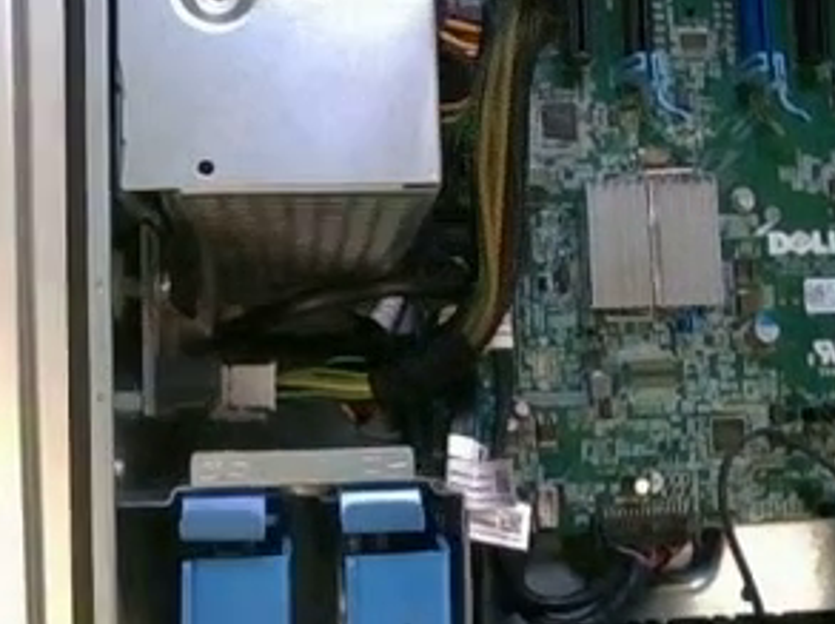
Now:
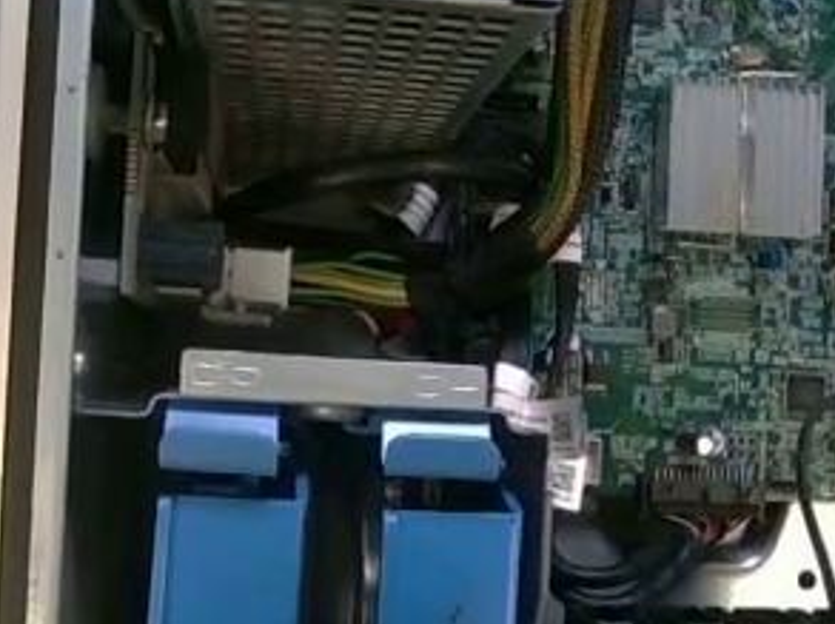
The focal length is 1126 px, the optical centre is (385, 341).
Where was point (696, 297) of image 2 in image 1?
[627, 361]
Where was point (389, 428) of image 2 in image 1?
[345, 498]
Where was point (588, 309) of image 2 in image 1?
[536, 379]
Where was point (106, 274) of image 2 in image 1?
[133, 403]
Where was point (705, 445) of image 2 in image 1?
[642, 485]
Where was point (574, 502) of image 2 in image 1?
[522, 542]
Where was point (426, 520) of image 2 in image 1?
[377, 562]
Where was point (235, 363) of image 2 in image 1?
[230, 460]
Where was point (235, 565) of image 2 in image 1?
[241, 607]
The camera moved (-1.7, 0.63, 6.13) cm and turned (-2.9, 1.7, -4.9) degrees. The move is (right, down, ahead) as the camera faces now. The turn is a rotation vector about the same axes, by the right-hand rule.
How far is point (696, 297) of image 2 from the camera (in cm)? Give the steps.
Same point in image 1: (627, 361)
Lens distortion: small
Without the rotation = (627, 361) rotated by (2.9, -1.7, 4.9) degrees = (592, 323)
Disparity in x = 592 − 696 = -104 px
Pixels from centre = 592 − 385 = 207 px
Depth = (focal length × move right − pixels from centre × move ahead) ÷ disparity = (1126 × (-1.7) − 207 × 6.13) ÷ (-104) = (-1914.2 − 1268.91) ÷ (-104) = -3183.11 ÷ (-104) = 30.6 cm
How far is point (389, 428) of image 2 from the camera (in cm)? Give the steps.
Same point in image 1: (345, 498)
Lens distortion: small
Without the rotation = (345, 498) rotated by (2.9, -1.7, 4.9) degrees = (301, 435)
Disparity in x = 301 − 389 = -88 px
Pixels from centre = 301 − 385 = -84 px
Depth = (focal length × move right − pixels from centre × move ahead) ÷ disparity = (1126 × (-1.7) − (-84) × 6.13) ÷ (-88) = (-1914.2 − (-514.92)) ÷ (-88) = -1399.28 ÷ (-88) = 15.9 cm
